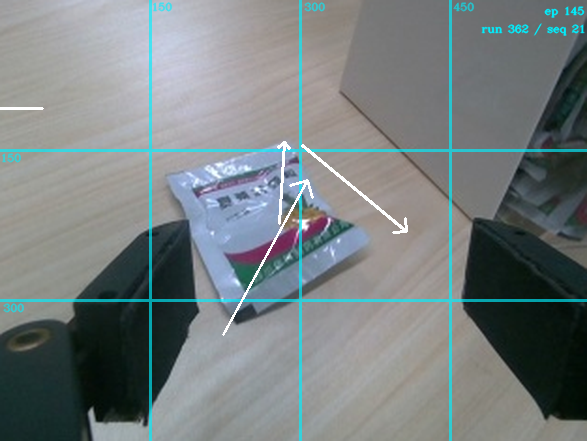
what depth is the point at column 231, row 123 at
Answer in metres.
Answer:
0.228
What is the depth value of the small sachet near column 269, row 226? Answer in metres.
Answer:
0.188
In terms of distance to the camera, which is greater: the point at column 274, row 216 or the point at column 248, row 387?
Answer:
point at column 274, row 216
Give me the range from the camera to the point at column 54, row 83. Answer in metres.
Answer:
0.223
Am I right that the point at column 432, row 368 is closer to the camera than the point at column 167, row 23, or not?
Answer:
yes
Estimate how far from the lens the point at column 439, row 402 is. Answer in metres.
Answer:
0.164
